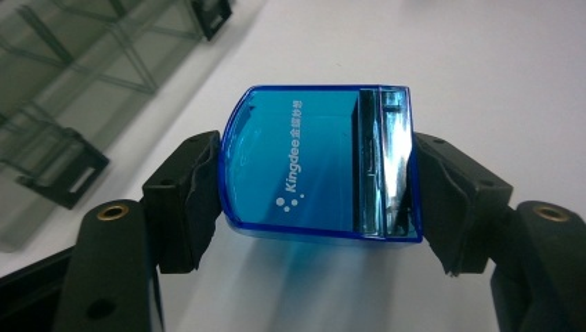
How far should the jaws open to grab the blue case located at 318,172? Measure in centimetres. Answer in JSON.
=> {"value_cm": 6.0}
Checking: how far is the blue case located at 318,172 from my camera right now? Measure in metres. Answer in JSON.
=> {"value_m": 0.091}
